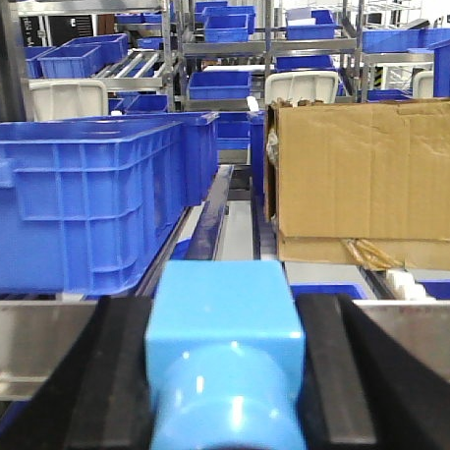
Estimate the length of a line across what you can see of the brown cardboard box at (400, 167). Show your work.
True size ≈ 18.0 cm
Endpoints: (400, 103), (400, 264)
Size in pixels = 264 - 103 = 161 px
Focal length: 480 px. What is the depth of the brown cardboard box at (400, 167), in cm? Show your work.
Distance from the camera = focal length * true size / size in pixels = 480 * 18.0 / 161 = 53.7 cm
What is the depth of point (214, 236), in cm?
64.3
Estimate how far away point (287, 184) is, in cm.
56.4
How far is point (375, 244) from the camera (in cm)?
55.2
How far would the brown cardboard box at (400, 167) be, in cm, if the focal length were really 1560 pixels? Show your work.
Distance from the camera = focal length * true size / size in pixels = 1560 * 18.0 / 161 = 174.4 cm
